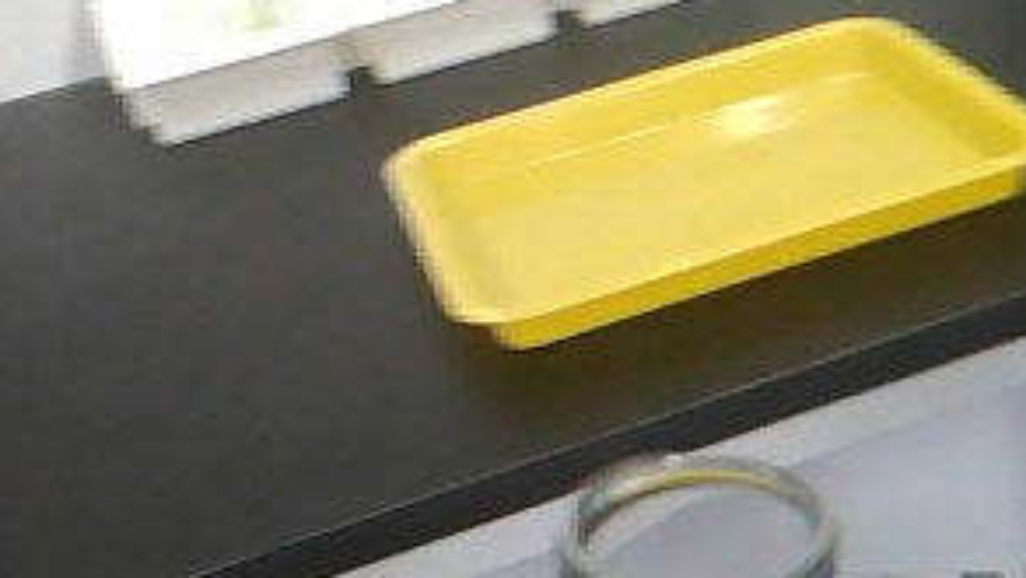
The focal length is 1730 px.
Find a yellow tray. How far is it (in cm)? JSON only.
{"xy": [593, 208], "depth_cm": 99.1}
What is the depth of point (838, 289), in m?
0.853
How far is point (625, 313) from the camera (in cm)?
85.6
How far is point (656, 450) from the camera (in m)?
0.783
